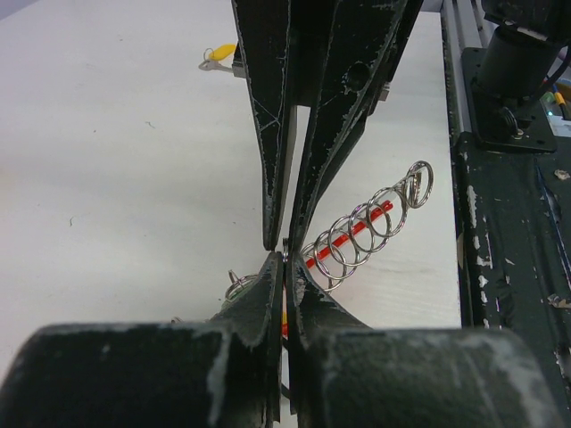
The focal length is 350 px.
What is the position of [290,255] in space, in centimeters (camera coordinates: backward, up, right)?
(-13.8, -1.7, 0.0)

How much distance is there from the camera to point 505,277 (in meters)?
0.240

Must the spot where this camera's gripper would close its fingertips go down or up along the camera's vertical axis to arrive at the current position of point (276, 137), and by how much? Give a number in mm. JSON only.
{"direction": "up", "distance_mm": 47}

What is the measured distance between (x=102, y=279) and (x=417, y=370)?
0.266 meters

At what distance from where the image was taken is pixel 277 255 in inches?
5.33

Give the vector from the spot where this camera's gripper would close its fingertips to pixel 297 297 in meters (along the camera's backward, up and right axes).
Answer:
(0.055, -0.003, 0.004)

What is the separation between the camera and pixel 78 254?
0.264m

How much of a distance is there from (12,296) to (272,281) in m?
0.237

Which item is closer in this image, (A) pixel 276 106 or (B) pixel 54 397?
(B) pixel 54 397

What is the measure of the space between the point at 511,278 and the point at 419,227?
7.1 cm

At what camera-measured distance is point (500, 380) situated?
0.030 metres

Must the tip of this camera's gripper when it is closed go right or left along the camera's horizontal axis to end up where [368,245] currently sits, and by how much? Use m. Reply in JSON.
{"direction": "right", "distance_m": 0.061}

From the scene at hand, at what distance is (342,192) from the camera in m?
0.299

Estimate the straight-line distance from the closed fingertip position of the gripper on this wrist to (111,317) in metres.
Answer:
0.151

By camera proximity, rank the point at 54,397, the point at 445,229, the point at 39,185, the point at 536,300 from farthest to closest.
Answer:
1. the point at 39,185
2. the point at 445,229
3. the point at 536,300
4. the point at 54,397

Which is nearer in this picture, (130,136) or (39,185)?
(39,185)

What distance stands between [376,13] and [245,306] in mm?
91

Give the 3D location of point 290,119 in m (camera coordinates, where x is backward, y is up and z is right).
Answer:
(-0.128, 0.035, 0.000)

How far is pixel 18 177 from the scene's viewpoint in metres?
0.322

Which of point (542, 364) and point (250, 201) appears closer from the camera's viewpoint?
point (542, 364)

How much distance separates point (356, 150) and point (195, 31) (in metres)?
0.353

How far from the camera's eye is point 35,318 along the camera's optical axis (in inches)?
9.10

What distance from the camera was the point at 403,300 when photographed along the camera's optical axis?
0.234m

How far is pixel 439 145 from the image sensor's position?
33.6 centimetres

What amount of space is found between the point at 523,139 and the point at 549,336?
0.192 metres

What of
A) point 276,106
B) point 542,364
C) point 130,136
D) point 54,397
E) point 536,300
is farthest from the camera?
point 130,136

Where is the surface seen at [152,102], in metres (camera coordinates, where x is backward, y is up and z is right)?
(-0.399, 0.128, -0.160)
